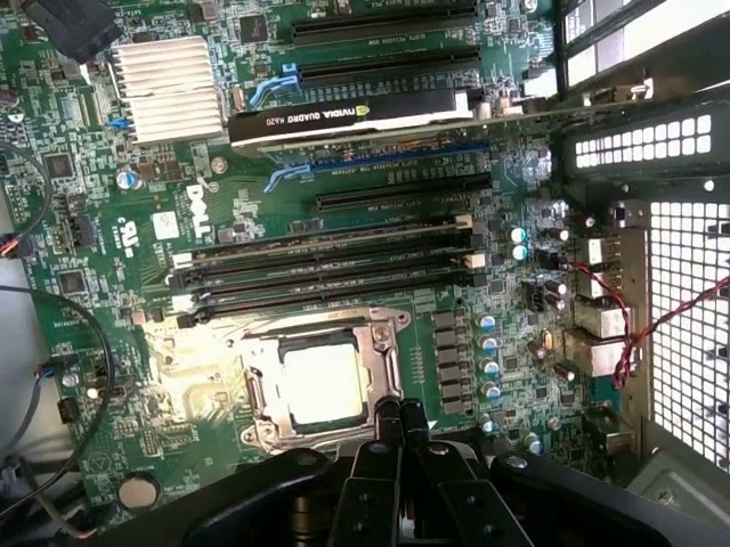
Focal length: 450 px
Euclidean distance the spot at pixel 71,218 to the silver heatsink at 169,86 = 3.1 inches.
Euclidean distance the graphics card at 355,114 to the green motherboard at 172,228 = 4.8 inches.
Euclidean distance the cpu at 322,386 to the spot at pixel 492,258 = 4.5 inches.
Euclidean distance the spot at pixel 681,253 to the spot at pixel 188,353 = 9.5 inches.
